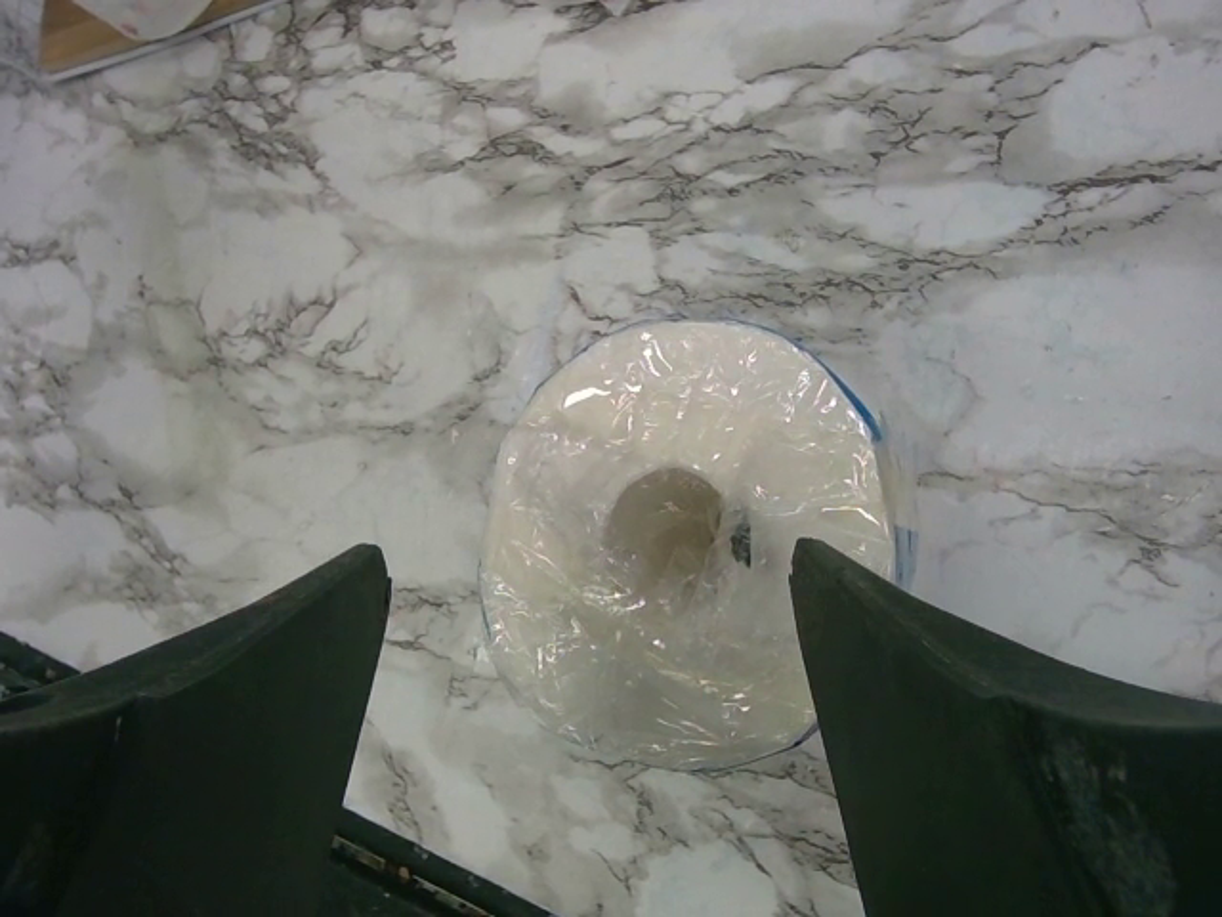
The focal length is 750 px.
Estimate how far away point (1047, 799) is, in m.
0.061
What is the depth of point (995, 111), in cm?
26.4
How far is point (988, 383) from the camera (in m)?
0.255
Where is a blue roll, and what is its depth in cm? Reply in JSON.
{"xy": [631, 631], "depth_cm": 18.2}
